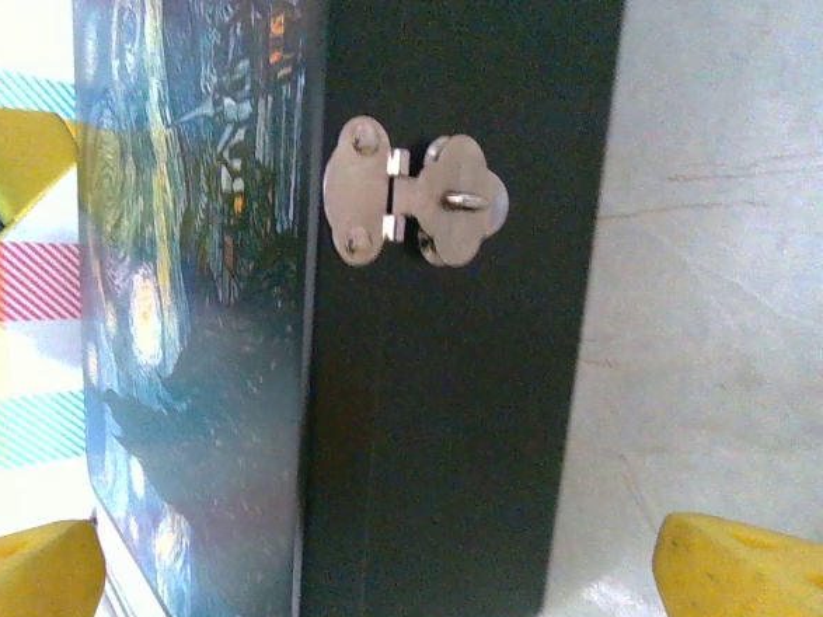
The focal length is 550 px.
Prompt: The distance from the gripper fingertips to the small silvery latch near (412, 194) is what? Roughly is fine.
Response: 6 cm

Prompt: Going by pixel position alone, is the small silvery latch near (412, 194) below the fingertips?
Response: no

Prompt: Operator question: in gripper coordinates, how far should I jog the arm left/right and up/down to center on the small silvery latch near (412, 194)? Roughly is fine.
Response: right 1 cm, up 5 cm

